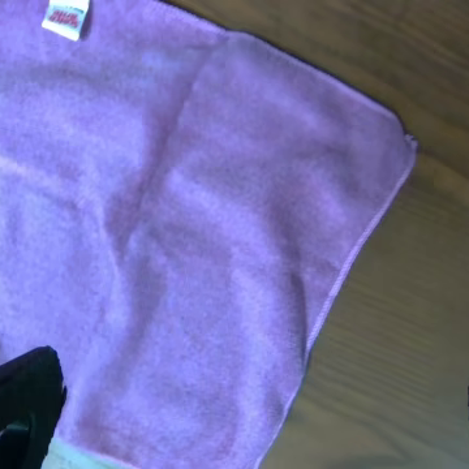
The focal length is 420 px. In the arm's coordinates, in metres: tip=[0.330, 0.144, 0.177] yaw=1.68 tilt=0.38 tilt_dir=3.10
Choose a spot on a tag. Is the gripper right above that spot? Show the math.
Tag: at (63, 21)
Spot straight below the gripper: (247, 270)
Offset right in the picture ~ -0.115 m
Offset up in the picture ~ 0.153 m
Picture right, in the arm's axes = (cos(yaw), sin(yaw)) = (cos(1.68), sin(1.68)) = (-0.109, 0.994)
Picture up, in the arm's axes = (-sin(yaw), cos(yaw)) = (-0.994, -0.109)
Move = offset right * picture right + offset up * picture up = -0.115 * (-0.109, 0.994) + 0.153 * (-0.994, -0.109) = (-0.140, -0.131) m
Target = tip + move = (0.330, 0.144) + (-0.140, -0.131) = (0.190, 0.013) m
Distance to move = sqrt((-0.140)**2 + (-0.131)**2) = 0.192 m
Lined up (within 0.02 m)? 0.192 >= 0.02, so no
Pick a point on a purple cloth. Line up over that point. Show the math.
Purple cloth: at (158, 175)
Spot straight below the gripper: (247, 270)
Offset right in the picture ~ -0.058 m
Offset up in the picture ~ 0.061 m
Picture right, in the arm's axes = (cos(yaw), sin(yaw)) = (cos(1.68), sin(1.68)) = (-0.109, 0.994)
Picture up, in the arm's axes = (-sin(yaw), cos(yaw)) = (-0.994, -0.109)
Move = offset right * picture right + offset up * picture up = -0.058 * (-0.109, 0.994) + 0.061 * (-0.994, -0.109) = (-0.054, -0.064) m
Target = tip + move = (0.330, 0.144) + (-0.054, -0.064) = (0.276, 0.080) m
Distance to move = sqrt((-0.054)**2 + (-0.064)**2) = 0.084 m
Lined up before moving (within 0.02 m)? 0.084 >= 0.02, so no
